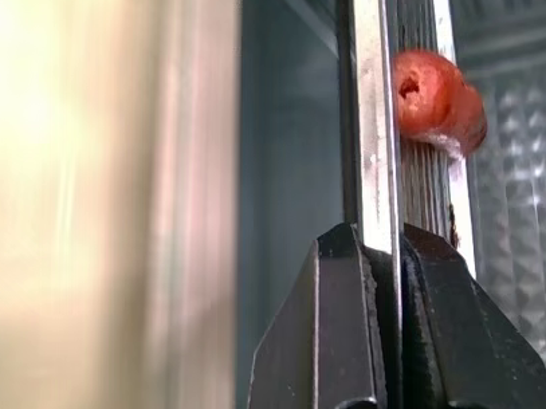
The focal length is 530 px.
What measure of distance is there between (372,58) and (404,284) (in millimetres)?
39

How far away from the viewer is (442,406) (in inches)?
2.29

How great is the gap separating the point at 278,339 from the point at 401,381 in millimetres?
18

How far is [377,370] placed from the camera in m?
0.061

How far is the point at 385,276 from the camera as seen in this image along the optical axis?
0.250 feet

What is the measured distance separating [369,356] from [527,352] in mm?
21

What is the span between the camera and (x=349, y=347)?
0.207ft

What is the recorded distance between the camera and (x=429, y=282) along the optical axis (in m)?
0.071

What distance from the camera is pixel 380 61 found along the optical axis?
0.088 m

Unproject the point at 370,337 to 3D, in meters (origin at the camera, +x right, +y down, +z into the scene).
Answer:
(0.012, 0.016, 0.064)

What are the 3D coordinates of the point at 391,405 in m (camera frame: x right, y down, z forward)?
(0.016, 0.027, 0.071)

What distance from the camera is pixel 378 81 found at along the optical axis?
87mm

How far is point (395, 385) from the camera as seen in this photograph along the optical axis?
0.233 ft

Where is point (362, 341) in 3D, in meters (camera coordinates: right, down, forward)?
(0.011, 0.017, 0.064)

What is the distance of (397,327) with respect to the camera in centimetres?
7.2
